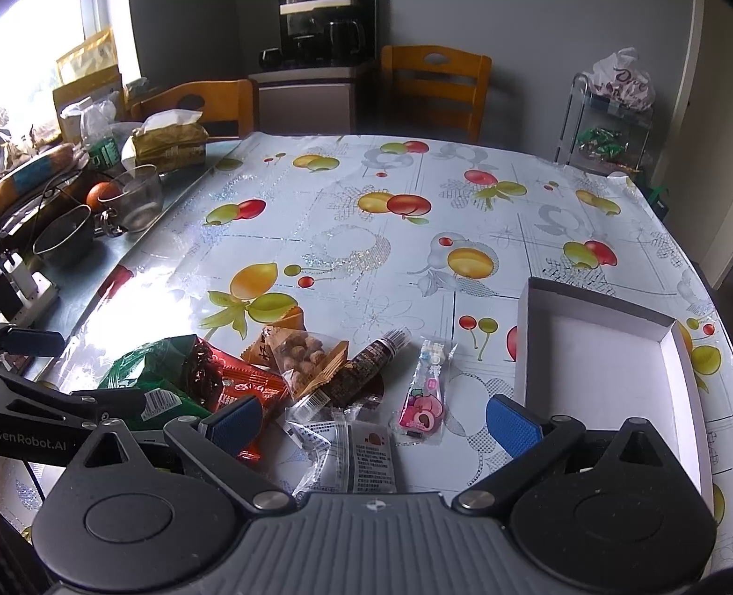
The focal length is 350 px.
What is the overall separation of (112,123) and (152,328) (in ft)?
2.019

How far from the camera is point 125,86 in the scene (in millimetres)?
746

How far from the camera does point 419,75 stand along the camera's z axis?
122.0 cm

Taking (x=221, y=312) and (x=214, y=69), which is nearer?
(x=221, y=312)

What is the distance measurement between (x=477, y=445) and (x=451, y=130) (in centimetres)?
134.2

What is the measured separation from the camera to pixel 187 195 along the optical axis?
523 millimetres

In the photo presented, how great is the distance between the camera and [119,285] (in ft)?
1.247

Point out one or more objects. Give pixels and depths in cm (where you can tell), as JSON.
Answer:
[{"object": "clear packet", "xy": [364, 456]}, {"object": "counter", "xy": [415, 218], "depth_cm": 45.6}, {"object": "pink candy pack", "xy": [427, 395], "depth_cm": 27.2}]

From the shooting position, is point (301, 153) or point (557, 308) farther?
point (301, 153)

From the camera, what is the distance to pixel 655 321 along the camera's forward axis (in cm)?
28.3

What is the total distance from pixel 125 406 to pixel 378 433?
0.571 feet

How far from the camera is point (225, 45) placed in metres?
1.160

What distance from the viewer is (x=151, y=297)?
365 millimetres

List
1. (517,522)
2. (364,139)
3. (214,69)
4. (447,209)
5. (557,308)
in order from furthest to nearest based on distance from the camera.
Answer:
(214,69), (364,139), (447,209), (557,308), (517,522)

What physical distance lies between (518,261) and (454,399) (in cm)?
20.8

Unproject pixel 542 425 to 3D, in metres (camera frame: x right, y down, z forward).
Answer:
(0.050, 0.036, 0.085)

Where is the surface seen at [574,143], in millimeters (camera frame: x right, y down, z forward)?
(848, -649, 1152)

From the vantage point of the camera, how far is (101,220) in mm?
389
